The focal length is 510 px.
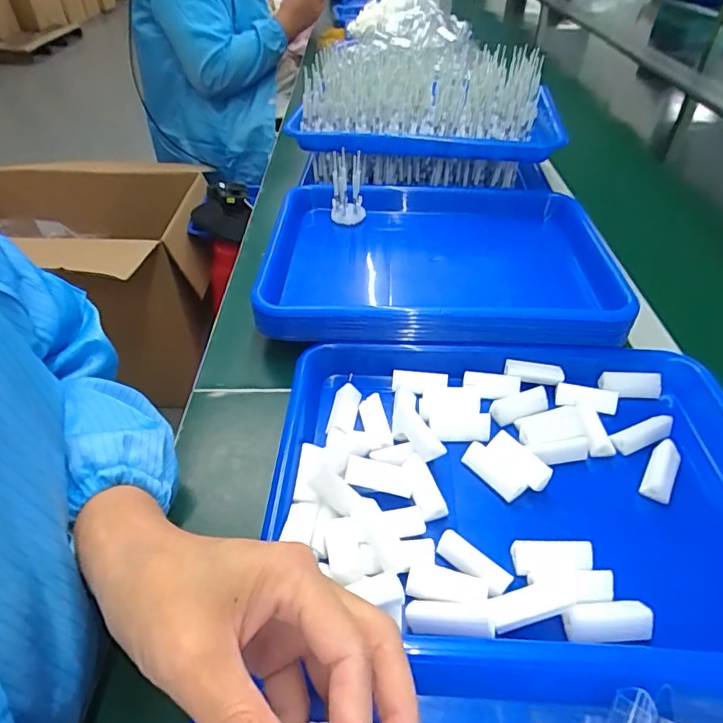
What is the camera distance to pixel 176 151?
1.470 m

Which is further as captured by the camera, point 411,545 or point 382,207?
point 382,207

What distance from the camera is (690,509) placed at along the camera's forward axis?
0.345m

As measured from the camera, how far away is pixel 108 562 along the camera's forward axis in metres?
0.206

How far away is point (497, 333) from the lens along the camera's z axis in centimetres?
42.3

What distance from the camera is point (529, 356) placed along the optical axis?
43.1cm

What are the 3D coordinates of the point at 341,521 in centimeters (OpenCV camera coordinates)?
(-1.2, 10.1, 32.0)

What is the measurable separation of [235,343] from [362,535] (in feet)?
0.773

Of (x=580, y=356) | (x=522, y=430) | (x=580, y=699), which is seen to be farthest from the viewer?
(x=580, y=356)

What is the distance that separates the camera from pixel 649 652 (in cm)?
25.6

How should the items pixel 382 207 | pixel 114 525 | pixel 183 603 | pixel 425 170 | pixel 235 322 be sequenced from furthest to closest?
pixel 425 170
pixel 382 207
pixel 235 322
pixel 114 525
pixel 183 603

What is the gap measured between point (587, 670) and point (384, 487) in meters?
0.147

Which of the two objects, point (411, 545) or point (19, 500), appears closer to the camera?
point (19, 500)

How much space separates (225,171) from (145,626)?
55.97 inches

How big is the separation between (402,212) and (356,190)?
69 mm

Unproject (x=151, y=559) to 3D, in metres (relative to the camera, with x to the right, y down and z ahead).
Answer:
(-0.085, 0.080, 0.203)

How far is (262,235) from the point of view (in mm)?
630

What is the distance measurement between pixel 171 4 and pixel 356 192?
1007 millimetres

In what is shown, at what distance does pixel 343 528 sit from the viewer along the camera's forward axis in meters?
0.318

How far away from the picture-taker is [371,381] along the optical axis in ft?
1.441

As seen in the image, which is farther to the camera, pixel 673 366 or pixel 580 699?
pixel 673 366

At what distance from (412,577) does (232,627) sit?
0.135 m

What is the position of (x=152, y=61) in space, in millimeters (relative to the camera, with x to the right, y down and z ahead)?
(-542, -778, 1316)
